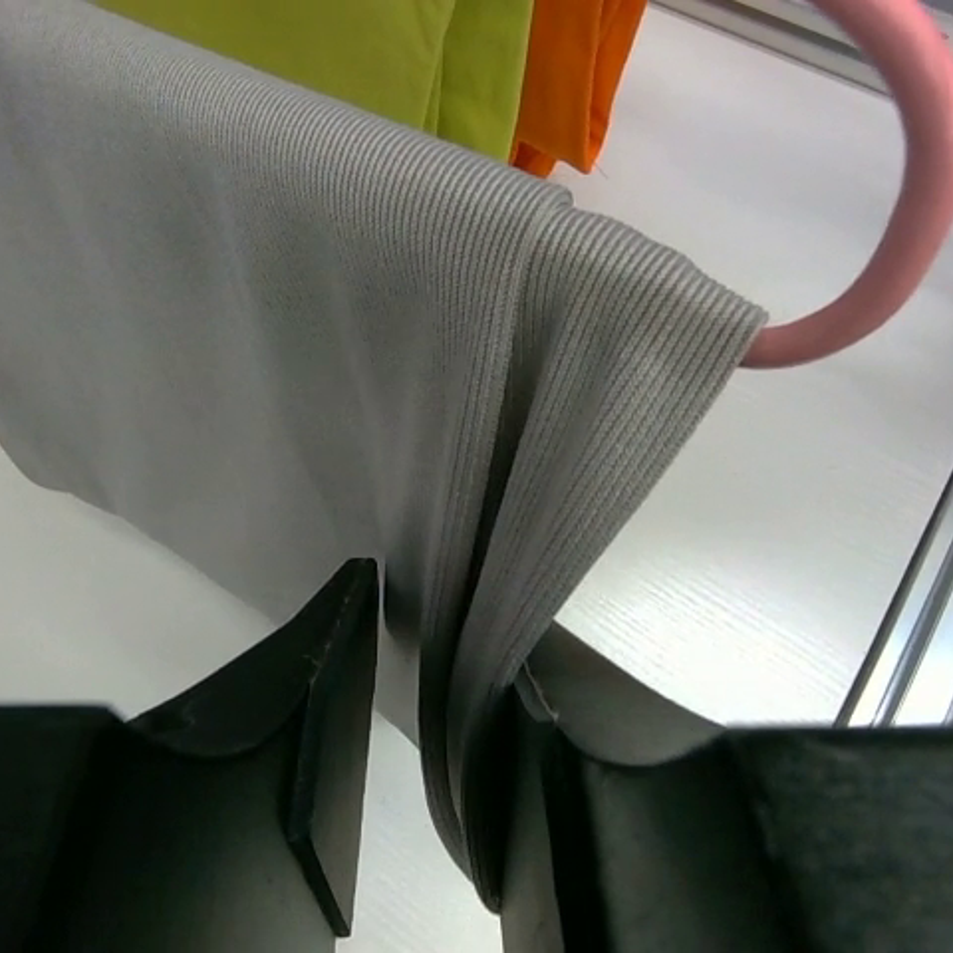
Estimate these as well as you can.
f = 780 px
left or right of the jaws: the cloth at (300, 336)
left
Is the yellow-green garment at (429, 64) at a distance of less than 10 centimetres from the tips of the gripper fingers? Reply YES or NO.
NO
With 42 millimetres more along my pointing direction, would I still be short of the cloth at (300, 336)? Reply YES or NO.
NO
